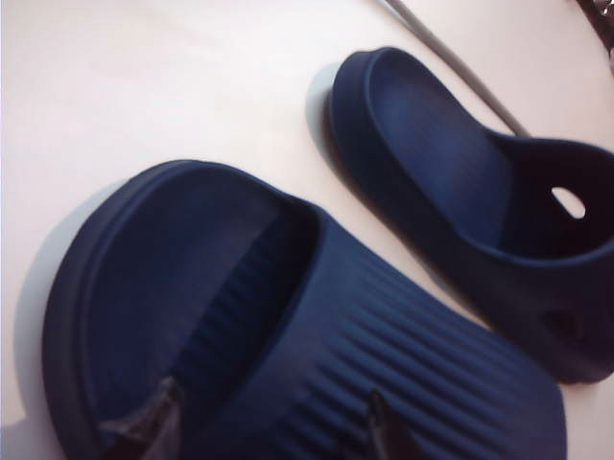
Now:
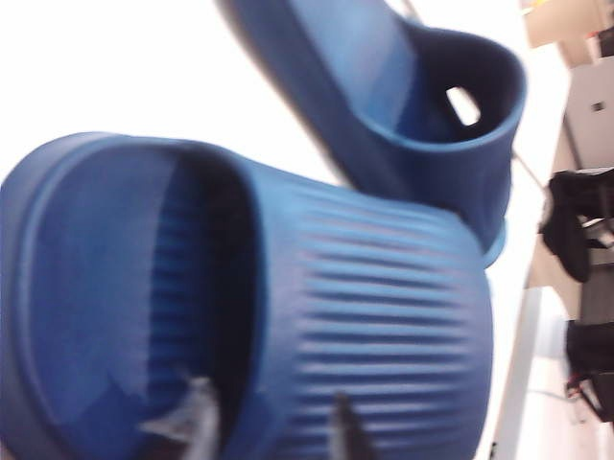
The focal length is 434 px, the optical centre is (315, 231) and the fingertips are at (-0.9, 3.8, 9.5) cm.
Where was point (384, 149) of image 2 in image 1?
[492, 267]
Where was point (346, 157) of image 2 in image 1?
[455, 273]
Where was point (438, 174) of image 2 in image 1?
[553, 286]
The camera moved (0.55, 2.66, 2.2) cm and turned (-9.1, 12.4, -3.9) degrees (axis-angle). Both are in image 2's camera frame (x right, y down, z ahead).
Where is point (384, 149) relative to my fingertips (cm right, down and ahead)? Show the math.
Same point in image 1: (492, 267)
Lens distortion: small
Corrected for the turn = (492, 267) rotated by (9.1, -12.4, 3.9) degrees = (389, 206)
Shift in y = 206 − 149 = 57 px
Pixels from centre = 206 − 231 = -25 px
Depth = (focal length × move down − pixels from centre × move ahead) / shift = (434 × 2.66 − (-25) × 2.2) / 57 = (1154.44 − (-55)) / 57 = 1209.44 / 57 = 21.2 cm
Right of the camera = (x − centre x) × depth / focal length = (384 − 315) × 21.2 / 434 = 3.4 cm
Down from the camera = (y − centre y) × depth / focal length = (149 − 231) × 21.2 / 434 = -4.0 cm
From the fingertips = (right, down, depth) − fingertips = (3.4, -4.0, 21.2) − (-0.9, 3.8, 9.5) = (4.3, -7.8, 11.7) cm
Would the fingertips close on that exact spot? no
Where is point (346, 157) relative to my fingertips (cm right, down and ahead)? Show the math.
Same point in image 1: (455, 273)
Lens distortion: small
Corrected for the turn = (455, 273) rotated by (9.1, -12.4, 3.9) degrees = (355, 209)
Shift in y = 209 − 157 = 52 px
Pixels from centre = 209 − 231 = -22 px
Depth = (focal length × move down − pixels from centre × move ahead) / shift = (434 × 2.66 − (-22) × 2.2) / 52 = (1154.44 − (-48.4)) / 52 = 1202.84 / 52 = 23.1 cm
Right of the camera = (x − centre x) × depth / focal length = (346 − 315) × 23.1 / 434 = 1.7 cm
Down from the camera = (y − centre y) × depth / focal length = (157 − 231) × 23.1 / 434 = -3.9 cm
From the fingertips = (right, down, depth) − fingertips = (1.7, -3.9, 23.1) − (-0.9, 3.8, 9.5) = (2.6, -7.7, 13.6) cm
Would the fingertips close on that exact spot? no
